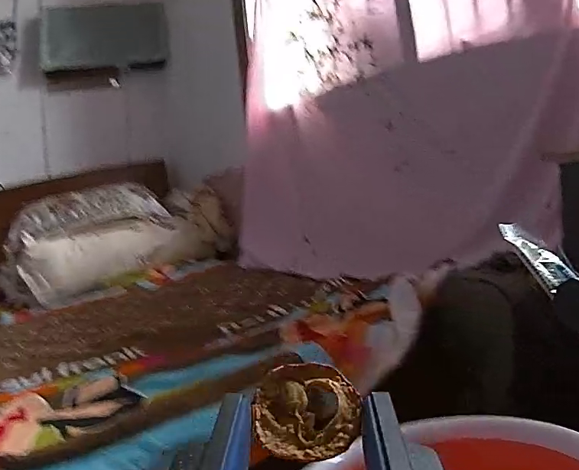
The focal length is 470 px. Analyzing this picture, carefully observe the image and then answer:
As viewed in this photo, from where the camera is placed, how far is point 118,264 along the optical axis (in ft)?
6.05

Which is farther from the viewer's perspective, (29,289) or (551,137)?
(29,289)

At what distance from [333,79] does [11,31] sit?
187.1 centimetres

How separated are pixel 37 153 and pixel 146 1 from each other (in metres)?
1.11

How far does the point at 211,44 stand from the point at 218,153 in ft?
1.77

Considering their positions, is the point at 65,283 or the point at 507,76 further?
the point at 65,283

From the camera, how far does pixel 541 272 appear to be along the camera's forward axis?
171 millimetres

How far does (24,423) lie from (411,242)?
1045 millimetres

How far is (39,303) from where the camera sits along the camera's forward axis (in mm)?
1607

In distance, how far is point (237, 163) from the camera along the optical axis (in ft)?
6.72

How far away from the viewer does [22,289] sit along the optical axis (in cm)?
167.6

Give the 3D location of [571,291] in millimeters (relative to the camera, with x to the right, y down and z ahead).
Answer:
(105, 18, 151)

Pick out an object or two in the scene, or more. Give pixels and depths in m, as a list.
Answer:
- striped blanket (81, 387): 0.767 m
- brown walnut shell (306, 419): 0.119 m

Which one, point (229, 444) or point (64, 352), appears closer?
point (229, 444)

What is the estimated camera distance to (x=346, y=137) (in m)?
1.45

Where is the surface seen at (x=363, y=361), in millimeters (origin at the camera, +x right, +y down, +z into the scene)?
(115, 195, 703)

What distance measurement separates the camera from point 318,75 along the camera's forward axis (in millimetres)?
1538

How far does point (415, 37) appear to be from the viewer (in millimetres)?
1190
